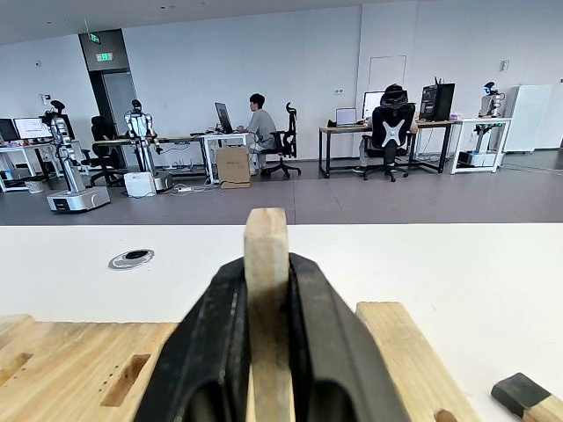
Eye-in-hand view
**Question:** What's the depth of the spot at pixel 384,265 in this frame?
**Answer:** 273mm

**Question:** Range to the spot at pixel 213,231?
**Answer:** 365mm

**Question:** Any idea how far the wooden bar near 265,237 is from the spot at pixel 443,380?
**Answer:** 117mm

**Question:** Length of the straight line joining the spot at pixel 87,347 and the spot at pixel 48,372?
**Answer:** 19mm

